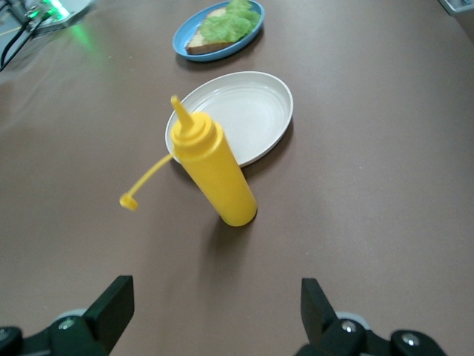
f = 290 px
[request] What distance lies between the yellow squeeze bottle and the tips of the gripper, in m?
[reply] 0.108
